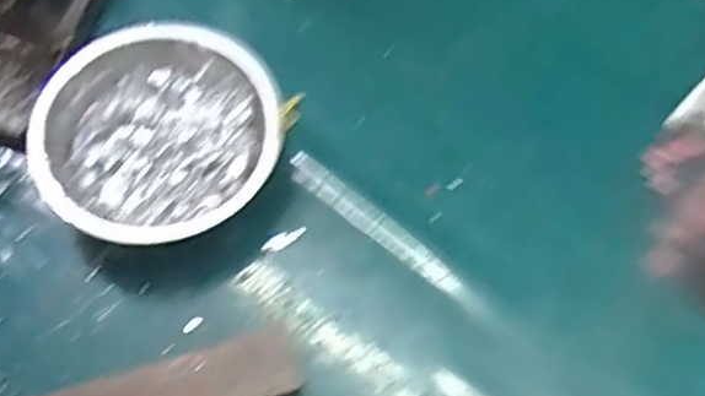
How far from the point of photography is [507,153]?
0.43 m

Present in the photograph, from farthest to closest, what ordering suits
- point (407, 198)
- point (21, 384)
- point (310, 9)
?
point (310, 9)
point (407, 198)
point (21, 384)

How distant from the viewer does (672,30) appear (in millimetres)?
486

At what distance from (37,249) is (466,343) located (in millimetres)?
235

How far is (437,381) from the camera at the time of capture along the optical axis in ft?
1.22

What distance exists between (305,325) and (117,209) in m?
0.12

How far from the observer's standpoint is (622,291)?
39.4 centimetres

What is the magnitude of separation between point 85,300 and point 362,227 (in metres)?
0.15

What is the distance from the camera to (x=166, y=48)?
0.42 metres

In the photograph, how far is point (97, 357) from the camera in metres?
0.37

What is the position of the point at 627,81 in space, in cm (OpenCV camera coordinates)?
(16.5, -6.9, 46.0)

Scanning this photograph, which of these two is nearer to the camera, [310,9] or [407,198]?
[407,198]

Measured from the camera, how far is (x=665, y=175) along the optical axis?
0.41 m

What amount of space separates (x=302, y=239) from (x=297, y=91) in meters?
0.09

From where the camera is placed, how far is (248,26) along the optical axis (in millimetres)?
459

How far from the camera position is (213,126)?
0.42 metres

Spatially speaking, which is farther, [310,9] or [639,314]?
[310,9]

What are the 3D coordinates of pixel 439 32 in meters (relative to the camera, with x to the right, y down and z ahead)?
(0.052, -0.100, 0.462)

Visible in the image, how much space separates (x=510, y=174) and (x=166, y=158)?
0.20m

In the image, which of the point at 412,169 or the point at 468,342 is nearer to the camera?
the point at 468,342

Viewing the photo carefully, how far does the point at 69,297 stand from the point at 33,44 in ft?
0.55

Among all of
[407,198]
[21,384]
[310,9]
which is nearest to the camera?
[21,384]

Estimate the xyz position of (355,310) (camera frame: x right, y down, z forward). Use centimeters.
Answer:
(0.1, 6.0, 38.6)
